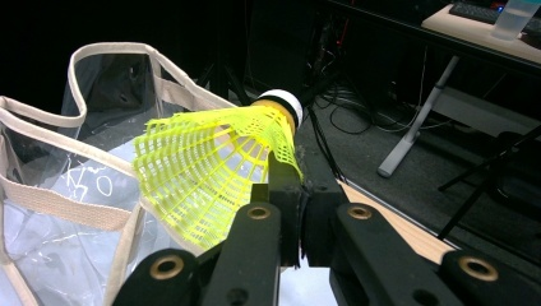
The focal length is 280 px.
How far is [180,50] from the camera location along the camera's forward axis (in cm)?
122.2

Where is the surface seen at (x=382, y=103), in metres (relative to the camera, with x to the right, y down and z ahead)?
(0.741, -0.322, 1.829)

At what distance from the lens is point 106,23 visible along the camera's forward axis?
807 millimetres

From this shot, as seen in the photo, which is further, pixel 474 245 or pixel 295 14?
pixel 295 14

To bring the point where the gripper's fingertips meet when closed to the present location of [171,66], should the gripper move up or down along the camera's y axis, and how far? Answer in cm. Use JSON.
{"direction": "up", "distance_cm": 9.2}

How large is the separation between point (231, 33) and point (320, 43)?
1.982 ft

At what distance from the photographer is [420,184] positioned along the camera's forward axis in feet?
4.592

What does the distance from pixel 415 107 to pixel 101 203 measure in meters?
1.878

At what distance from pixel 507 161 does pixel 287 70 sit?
110.7 cm

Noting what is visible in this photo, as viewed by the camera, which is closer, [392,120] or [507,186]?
[507,186]

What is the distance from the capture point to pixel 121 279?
19.4 centimetres

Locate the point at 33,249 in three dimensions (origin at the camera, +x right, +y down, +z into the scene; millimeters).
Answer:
(-281, 115, 327)

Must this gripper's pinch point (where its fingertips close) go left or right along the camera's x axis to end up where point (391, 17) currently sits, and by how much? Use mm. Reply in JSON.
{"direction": "right", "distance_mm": 374}

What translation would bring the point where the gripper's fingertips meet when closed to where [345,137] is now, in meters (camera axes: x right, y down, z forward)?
(0.427, -0.097, 1.500)

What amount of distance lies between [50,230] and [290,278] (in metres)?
0.302

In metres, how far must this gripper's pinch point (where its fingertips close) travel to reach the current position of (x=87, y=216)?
0.188

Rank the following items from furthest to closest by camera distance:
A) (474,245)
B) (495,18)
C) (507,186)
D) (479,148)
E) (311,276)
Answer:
1. (479,148)
2. (474,245)
3. (495,18)
4. (507,186)
5. (311,276)

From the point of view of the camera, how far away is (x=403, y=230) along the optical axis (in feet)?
1.430

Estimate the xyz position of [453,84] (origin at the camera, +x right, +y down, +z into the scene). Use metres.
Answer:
(0.916, -0.339, 1.374)

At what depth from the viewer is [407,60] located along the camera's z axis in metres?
1.597

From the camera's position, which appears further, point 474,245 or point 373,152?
point 373,152

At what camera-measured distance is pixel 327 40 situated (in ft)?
5.721

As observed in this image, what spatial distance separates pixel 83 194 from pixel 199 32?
114.2 cm

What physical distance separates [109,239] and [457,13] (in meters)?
1.316

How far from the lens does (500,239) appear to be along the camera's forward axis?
4.013 feet

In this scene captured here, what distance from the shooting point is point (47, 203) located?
21.5 cm

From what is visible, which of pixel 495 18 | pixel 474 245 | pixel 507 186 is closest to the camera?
pixel 507 186
